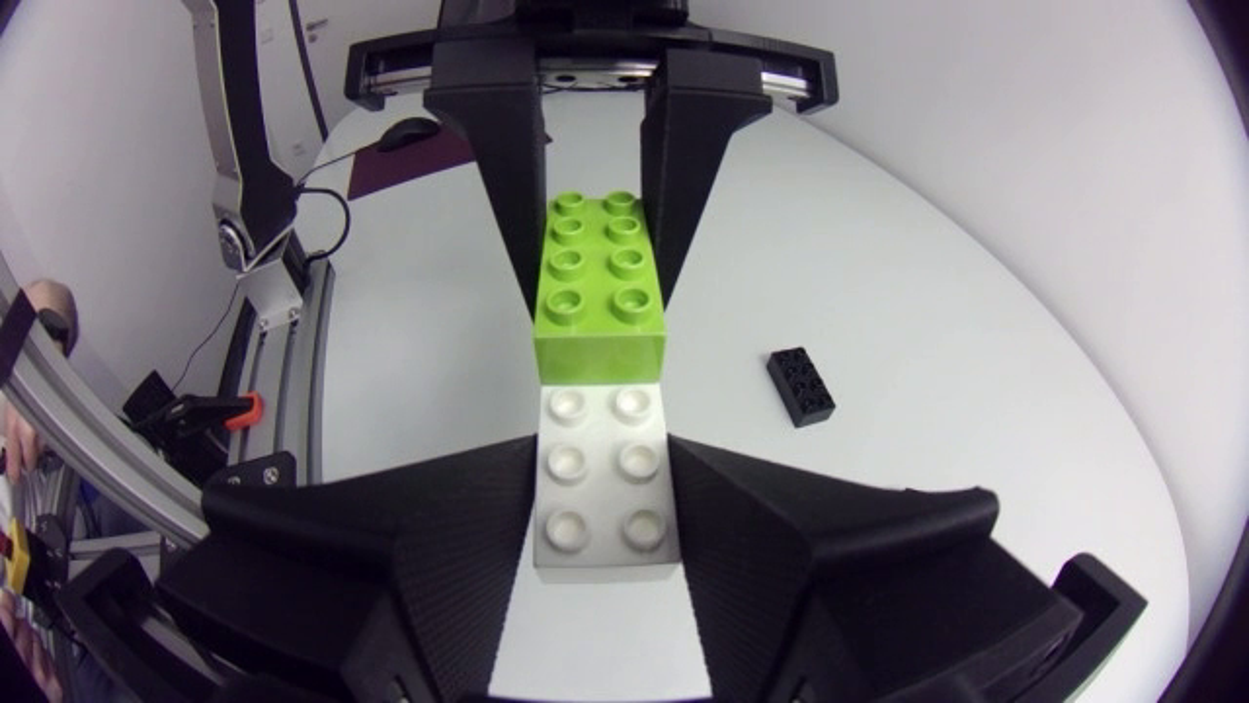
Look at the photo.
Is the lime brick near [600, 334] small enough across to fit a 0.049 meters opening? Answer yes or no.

yes

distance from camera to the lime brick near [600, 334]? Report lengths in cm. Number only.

10.4

